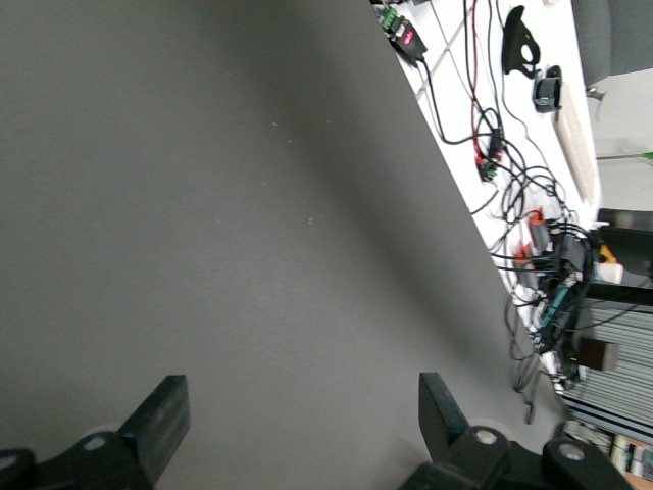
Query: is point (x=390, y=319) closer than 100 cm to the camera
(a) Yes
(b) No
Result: (a) Yes
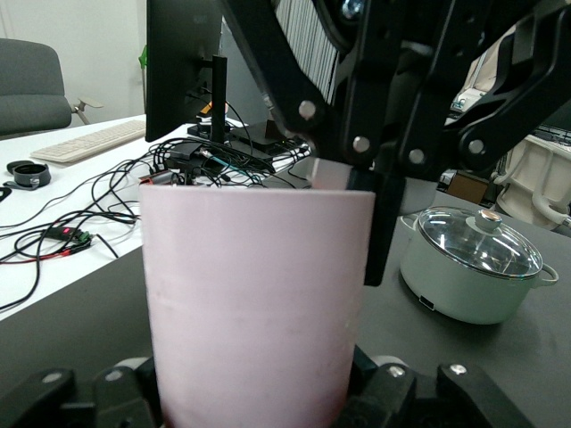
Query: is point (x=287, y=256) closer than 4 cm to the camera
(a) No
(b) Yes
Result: (a) No
